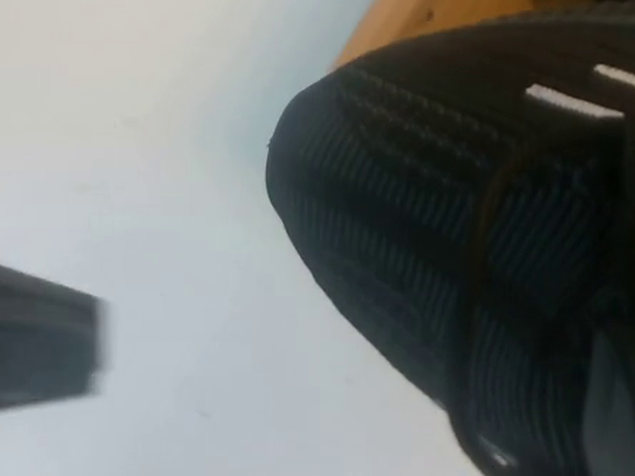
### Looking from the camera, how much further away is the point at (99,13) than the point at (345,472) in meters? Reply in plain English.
The point at (99,13) is farther from the camera than the point at (345,472) by 0.168 metres.

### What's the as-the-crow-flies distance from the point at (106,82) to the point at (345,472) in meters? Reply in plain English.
The distance of the point at (106,82) from the point at (345,472) is about 0.312 metres.

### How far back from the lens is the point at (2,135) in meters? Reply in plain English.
Along the camera's viewing axis, the point at (2,135) is 0.612 metres out.

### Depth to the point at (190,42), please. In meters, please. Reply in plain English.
The distance between the lens and the point at (190,42) is 0.570 metres.

